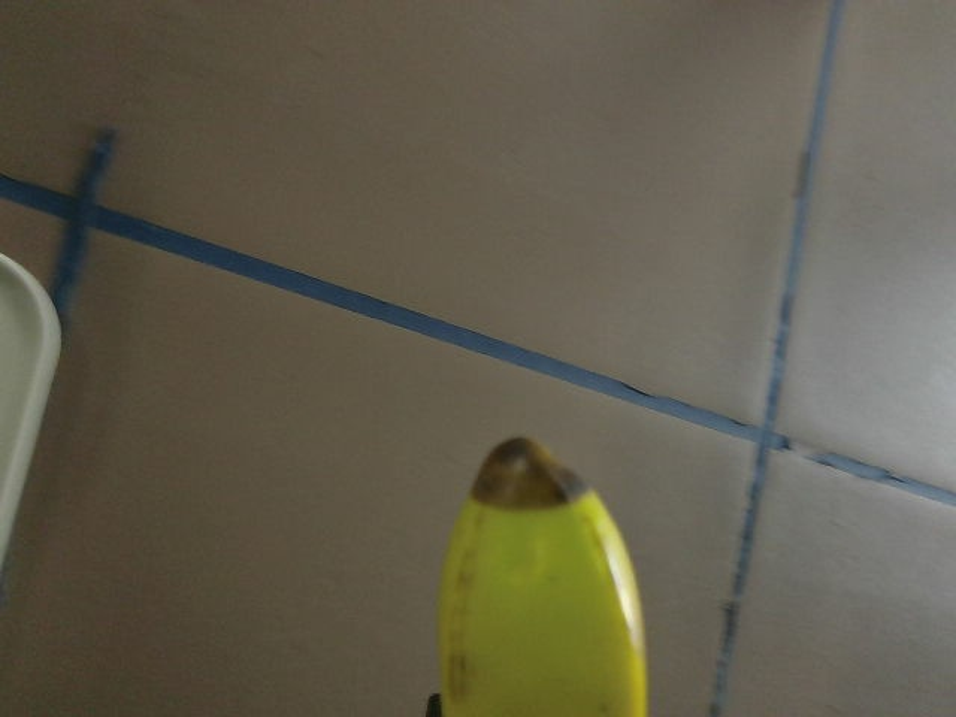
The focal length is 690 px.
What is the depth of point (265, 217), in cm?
33.0
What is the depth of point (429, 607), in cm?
36.5
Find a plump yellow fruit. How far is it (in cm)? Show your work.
Pixel: (539, 604)
Edge pixels: (442, 578), (634, 578)
Size in pixels = 634 - 442 = 192 px
Real size ≈ 3.6 cm
Depth = focal length * real size / size in pixels = 690 * 3.6 / 192 = 12.9 cm
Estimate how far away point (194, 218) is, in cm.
31.8
